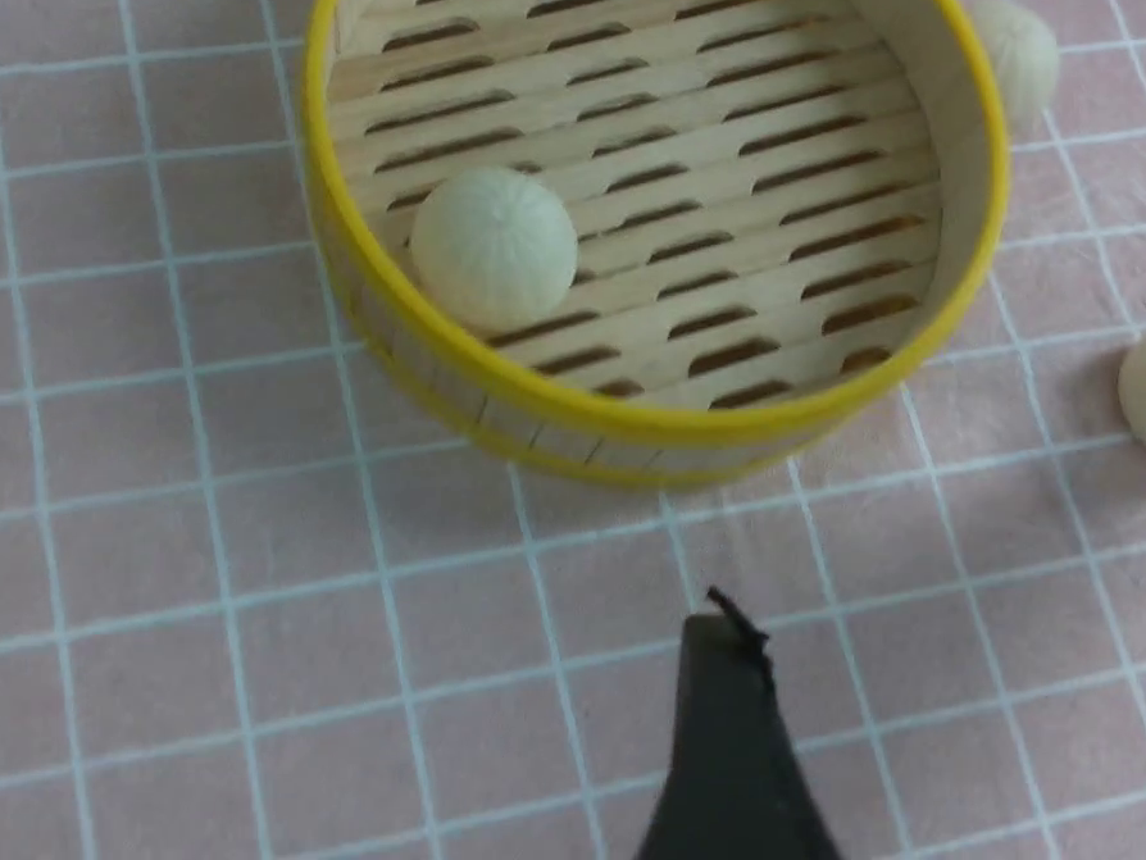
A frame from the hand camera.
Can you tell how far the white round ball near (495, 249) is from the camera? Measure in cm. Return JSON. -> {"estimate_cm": 33.5}
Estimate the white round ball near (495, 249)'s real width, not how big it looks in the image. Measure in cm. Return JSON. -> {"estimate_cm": 5.0}
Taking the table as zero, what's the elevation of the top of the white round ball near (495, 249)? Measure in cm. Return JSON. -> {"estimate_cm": 6.5}
